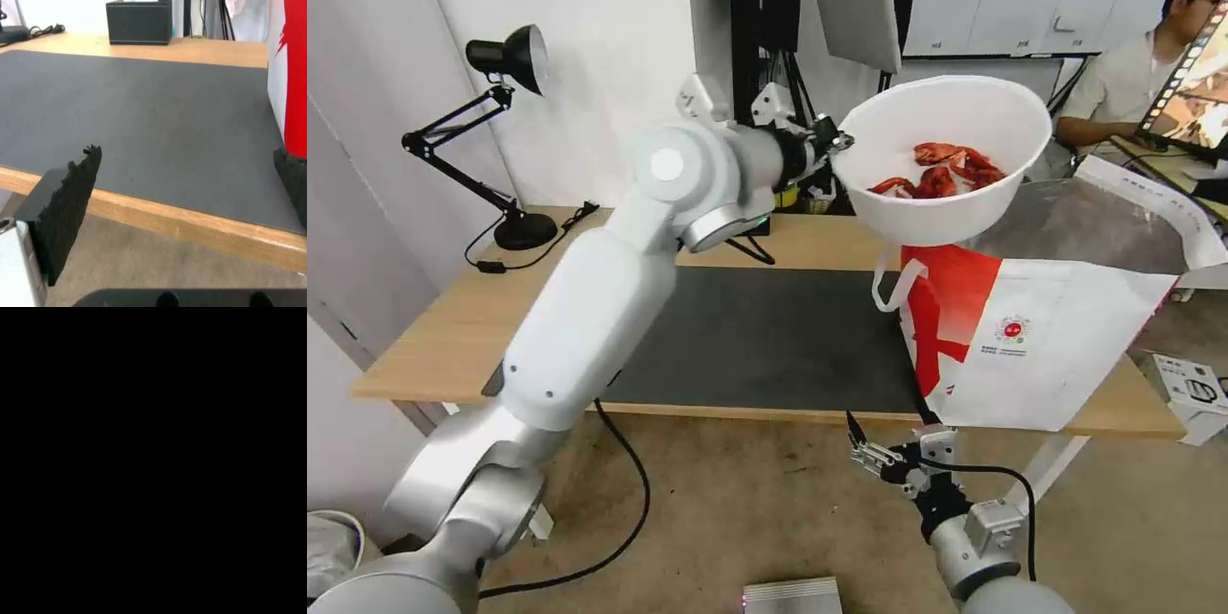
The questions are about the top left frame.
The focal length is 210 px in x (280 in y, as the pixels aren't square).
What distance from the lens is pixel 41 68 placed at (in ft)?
1.84

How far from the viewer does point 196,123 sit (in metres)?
0.33

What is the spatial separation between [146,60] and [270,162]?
0.41 m

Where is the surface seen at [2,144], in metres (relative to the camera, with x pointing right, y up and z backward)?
(-0.221, 0.010, -0.324)

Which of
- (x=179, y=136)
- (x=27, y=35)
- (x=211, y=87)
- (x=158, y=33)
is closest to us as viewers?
(x=179, y=136)

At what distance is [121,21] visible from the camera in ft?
2.24

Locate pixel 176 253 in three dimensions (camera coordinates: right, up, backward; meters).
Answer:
(0.118, -0.374, -1.034)

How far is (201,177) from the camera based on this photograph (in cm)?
24.3

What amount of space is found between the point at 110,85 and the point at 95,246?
82.3cm

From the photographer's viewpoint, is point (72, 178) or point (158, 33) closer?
point (72, 178)

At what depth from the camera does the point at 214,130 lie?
31.4 centimetres

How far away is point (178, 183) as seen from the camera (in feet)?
0.79

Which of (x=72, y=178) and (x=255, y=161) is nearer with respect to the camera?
(x=72, y=178)

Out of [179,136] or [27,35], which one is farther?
[27,35]

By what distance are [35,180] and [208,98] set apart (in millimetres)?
299

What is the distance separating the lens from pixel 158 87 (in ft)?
1.45

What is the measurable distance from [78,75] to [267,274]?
99.6cm

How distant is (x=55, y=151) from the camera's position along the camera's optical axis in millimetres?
306

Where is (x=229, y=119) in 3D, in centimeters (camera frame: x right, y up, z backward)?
(12.3, 4.1, -33.0)

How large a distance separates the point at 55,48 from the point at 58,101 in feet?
1.19

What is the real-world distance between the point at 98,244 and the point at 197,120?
0.94m

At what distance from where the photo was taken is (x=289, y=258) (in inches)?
6.81

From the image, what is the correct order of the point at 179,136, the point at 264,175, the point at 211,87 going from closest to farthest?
the point at 264,175 < the point at 179,136 < the point at 211,87
